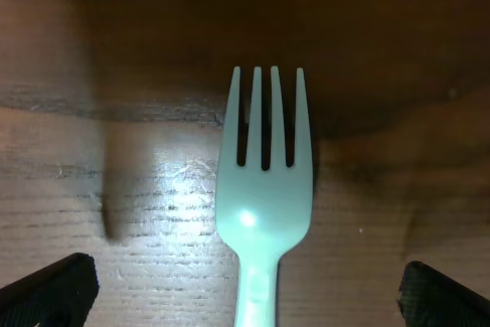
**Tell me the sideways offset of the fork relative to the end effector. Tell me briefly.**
0.4 cm to the right.

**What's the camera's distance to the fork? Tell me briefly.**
Somewhere near 8.6 cm.

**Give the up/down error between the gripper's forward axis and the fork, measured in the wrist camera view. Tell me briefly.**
About 3.0 cm up.

